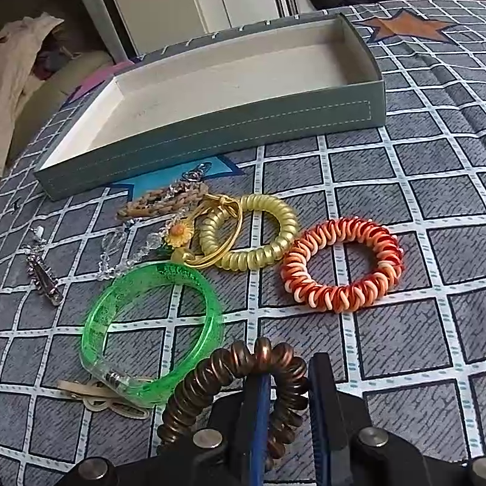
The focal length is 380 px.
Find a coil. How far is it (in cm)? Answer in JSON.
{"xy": [368, 288], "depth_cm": 16.0}
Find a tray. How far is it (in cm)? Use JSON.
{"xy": [281, 80], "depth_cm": 32.5}
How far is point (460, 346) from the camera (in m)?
0.144
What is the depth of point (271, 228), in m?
0.209
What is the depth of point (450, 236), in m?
0.180
